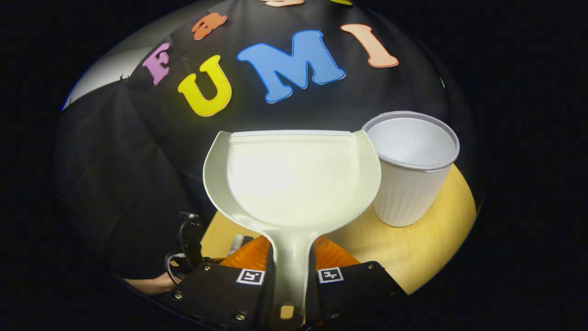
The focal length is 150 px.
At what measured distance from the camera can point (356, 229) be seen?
353 mm

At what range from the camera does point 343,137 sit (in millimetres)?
176

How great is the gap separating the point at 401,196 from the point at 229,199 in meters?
0.280

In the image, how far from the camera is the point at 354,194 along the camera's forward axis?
0.502ft

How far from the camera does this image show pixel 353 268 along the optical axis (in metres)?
0.070

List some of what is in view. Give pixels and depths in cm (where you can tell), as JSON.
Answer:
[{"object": "desktop", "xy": [427, 248]}, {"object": "dustpan", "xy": [294, 179], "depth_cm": 16.4}, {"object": "garbage bin", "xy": [411, 170]}]

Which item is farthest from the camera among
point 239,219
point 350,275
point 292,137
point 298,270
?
point 292,137

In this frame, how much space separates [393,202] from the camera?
0.830 feet

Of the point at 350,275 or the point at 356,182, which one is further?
the point at 356,182

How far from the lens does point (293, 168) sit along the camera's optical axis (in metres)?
0.168

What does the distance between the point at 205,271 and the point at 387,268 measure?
0.363 m

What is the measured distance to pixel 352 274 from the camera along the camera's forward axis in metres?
0.065

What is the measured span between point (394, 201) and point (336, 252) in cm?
23.1

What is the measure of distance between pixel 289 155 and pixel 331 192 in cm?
6.7

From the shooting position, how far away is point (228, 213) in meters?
0.128

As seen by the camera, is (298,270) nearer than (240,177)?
Yes

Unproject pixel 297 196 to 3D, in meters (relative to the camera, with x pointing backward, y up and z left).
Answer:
(-0.158, -0.019, -0.008)

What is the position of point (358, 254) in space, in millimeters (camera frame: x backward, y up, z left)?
(-293, -203, -162)
